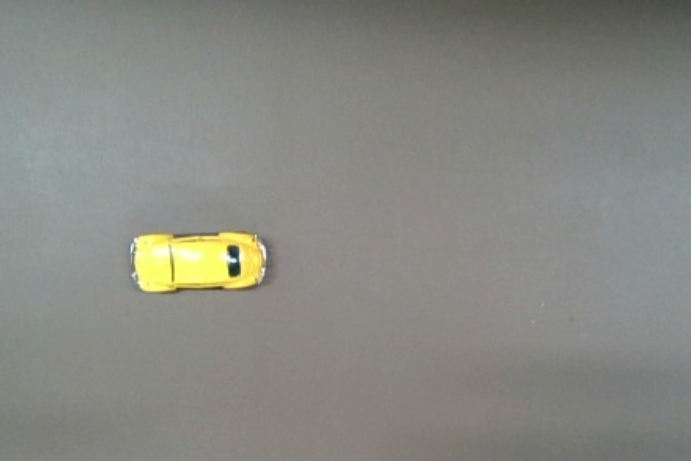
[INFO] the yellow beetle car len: 10.7 centimetres
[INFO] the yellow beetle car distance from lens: 48.4 centimetres
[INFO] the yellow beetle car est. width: 4.3 centimetres
